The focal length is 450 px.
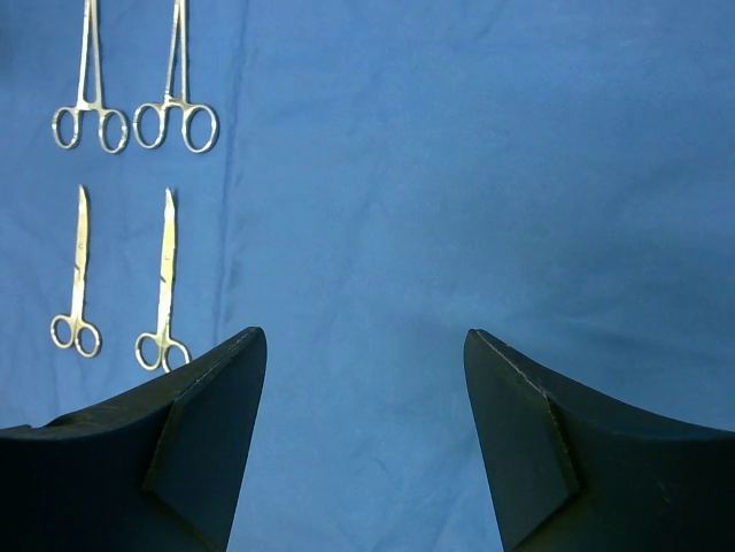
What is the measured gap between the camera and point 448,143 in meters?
0.239

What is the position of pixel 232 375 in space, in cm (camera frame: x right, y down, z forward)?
(-3.4, 2.6, 11.6)

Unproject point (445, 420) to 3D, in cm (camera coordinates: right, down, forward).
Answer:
(4.6, 8.3, 25.8)

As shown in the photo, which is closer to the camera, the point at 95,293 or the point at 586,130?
the point at 586,130

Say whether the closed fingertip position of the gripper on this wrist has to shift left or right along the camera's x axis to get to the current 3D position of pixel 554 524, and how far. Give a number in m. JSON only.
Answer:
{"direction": "right", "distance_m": 0.036}

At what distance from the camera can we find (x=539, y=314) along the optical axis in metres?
0.232

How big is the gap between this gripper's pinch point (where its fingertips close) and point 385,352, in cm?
12.1

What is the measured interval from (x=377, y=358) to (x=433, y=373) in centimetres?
3.4

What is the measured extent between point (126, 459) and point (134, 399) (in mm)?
22

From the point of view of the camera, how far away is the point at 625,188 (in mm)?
211

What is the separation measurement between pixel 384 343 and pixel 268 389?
0.298 ft

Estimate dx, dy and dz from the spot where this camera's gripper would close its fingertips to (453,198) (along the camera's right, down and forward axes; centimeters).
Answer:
(5.0, -5.9, 9.2)

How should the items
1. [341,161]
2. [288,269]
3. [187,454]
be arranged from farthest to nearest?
[288,269] > [341,161] > [187,454]

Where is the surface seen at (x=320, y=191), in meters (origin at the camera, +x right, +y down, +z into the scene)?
(-0.026, -0.049, 0.270)

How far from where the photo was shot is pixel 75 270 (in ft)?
1.171

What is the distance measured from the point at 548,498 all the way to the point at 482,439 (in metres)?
0.048

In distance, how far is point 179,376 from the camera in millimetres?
100

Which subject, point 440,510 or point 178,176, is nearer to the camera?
point 440,510

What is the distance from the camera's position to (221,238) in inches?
11.86

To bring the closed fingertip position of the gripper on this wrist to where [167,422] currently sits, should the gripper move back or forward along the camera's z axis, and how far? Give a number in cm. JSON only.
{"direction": "back", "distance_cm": 6.9}

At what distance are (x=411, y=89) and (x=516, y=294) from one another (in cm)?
12.3

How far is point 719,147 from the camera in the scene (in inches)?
7.72

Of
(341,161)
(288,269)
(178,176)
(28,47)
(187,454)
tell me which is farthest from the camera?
(28,47)

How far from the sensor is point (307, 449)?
0.295 meters

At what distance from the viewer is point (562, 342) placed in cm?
22.9

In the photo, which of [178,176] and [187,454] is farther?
[178,176]
